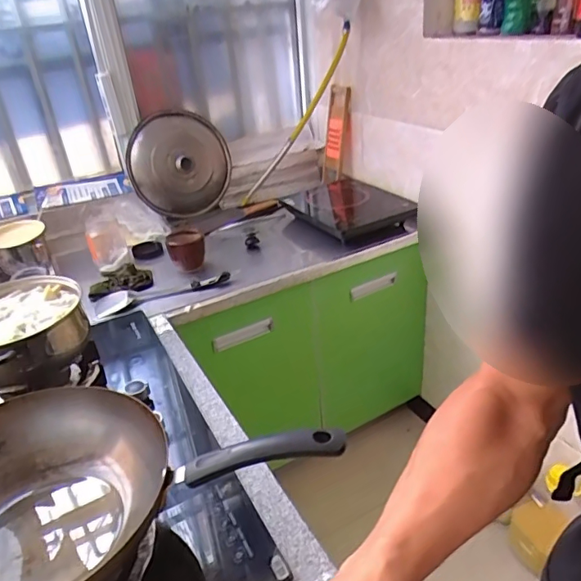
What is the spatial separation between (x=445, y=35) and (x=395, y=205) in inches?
17.87

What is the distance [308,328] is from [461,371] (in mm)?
603

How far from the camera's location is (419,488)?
41.4 cm

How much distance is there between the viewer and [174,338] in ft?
3.520

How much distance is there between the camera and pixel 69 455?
67.9 cm

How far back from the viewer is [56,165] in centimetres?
169.8

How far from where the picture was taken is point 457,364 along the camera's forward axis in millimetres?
1680

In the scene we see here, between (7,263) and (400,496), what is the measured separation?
46.60 inches

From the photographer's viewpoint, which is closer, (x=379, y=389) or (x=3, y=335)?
(x=3, y=335)

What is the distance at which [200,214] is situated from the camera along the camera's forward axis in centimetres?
167.2

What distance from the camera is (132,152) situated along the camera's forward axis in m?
1.500

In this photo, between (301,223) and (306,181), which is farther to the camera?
(306,181)

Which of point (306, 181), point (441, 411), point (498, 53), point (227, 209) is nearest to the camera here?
point (441, 411)

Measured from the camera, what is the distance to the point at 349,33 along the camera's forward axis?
1.424 metres

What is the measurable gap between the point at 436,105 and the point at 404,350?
2.575 ft

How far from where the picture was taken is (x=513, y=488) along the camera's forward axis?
1.359ft

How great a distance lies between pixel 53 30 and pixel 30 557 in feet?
4.584

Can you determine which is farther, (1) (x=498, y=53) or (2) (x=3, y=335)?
(1) (x=498, y=53)

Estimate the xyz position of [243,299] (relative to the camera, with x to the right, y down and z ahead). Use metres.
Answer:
(-0.115, 0.023, 1.232)

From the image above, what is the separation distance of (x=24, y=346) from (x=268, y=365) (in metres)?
0.740

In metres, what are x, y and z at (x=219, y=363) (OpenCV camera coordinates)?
(-0.186, 0.192, 1.318)

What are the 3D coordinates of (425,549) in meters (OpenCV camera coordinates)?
(0.104, 0.199, 0.386)

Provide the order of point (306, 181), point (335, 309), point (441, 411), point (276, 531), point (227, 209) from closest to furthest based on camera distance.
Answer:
1. point (441, 411)
2. point (276, 531)
3. point (335, 309)
4. point (227, 209)
5. point (306, 181)
